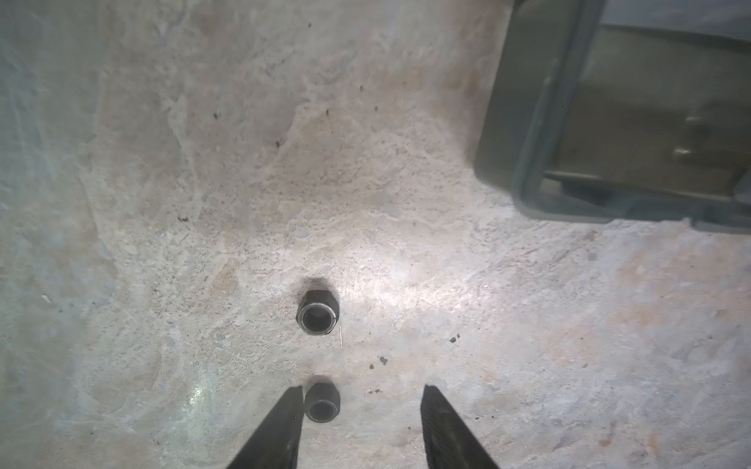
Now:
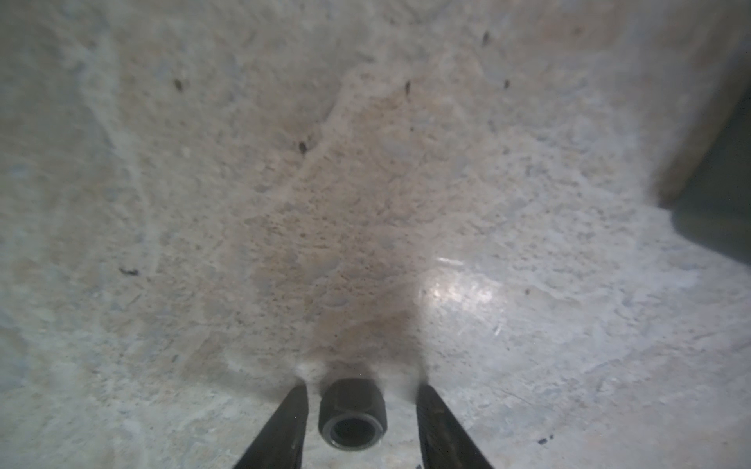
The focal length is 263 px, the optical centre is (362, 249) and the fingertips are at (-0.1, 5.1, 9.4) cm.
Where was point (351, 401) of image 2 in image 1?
[314, 297]
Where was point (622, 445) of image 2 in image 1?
[509, 342]
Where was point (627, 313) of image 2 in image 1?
[478, 236]
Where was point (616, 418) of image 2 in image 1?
[498, 318]
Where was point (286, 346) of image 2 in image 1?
[274, 267]
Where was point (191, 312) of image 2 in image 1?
[217, 245]
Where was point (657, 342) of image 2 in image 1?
[504, 256]
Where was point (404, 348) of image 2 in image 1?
[347, 266]
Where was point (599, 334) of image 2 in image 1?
[466, 252]
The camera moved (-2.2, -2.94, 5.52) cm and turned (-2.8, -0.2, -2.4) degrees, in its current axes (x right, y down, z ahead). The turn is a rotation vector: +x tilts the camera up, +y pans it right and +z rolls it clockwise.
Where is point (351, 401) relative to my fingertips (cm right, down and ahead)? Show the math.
Same point in image 1: (314, 297)
Lens distortion: small
Without the rotation = (314, 297) rotated by (2.8, 0.2, 2.4) degrees = (314, 282)
Shift in y = 282 − 401 = -119 px
Pixels from centre = 282 − 249 = 33 px
Depth = (focal length × move down − pixels from centre × move ahead) ÷ shift = (263 × (-2.94) − 33 × 5.52) ÷ (-119) = (-773.22 − 182.16) ÷ (-119) = -955.38 ÷ (-119) = 8.0 cm
Right of the camera ≈ -0.3 cm
Down from the camera ≈ 4.3 cm
From the fingertips = (right, down, depth) − fingertips = (-0.3, 4.3, 8.0) − (-0.1, 5.1, 9.4) = (-0.2, -0.8, -1.4) cm
Between the fingers? maybe
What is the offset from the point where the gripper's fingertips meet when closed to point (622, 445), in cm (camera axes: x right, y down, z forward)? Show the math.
Same point in image 1: (509, 342)
Lens distortion: small
Without the rotation = (509, 342) rotated by (2.8, 0.2, 2.4) degrees = (504, 334)
Shift in x = 504 − 622 = -118 px
Pixels from centre = 504 − 362 = 142 px
Depth = (focal length × move right − pixels from centre × move ahead) ÷ shift = (263 × (-2.2) − 142 × 5.52) ÷ (-118) = (-578.6 − 783.84) ÷ (-118) = -1362.44 ÷ (-118) = 11.5 cm
Right of the camera ≈ 11.5 cm
Down from the camera ≈ 8.0 cm
From the fingertips = (right, down, depth) − fingertips = (11.5, 8.0, 11.5) − (-0.1, 5.1, 9.4) = (11.6, 2.9, 2.1) cm
Between the fingers? no
